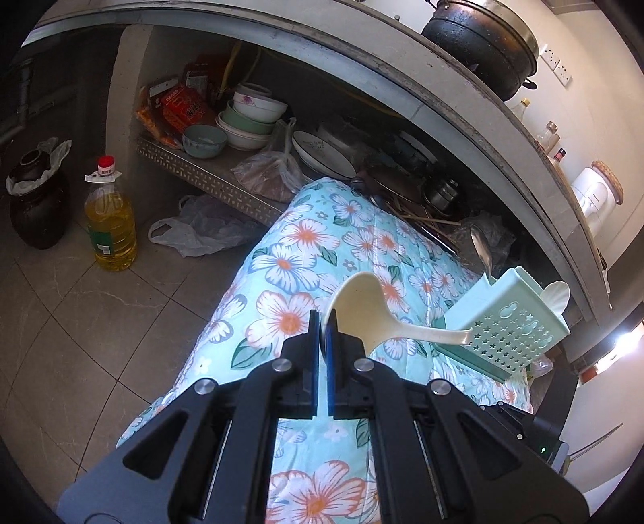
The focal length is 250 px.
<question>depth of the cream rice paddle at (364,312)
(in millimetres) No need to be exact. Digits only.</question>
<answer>138</answer>
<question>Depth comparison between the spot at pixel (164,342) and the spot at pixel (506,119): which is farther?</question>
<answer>spot at pixel (164,342)</answer>
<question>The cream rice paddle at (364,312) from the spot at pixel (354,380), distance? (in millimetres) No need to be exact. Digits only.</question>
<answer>65</answer>
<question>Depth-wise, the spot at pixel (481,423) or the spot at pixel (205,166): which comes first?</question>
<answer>spot at pixel (481,423)</answer>
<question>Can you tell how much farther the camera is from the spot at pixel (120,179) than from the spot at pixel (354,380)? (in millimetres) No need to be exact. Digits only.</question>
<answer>391</answer>
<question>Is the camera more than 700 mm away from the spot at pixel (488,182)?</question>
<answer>No</answer>
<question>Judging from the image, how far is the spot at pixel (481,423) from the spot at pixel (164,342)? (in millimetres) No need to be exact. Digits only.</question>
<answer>711</answer>
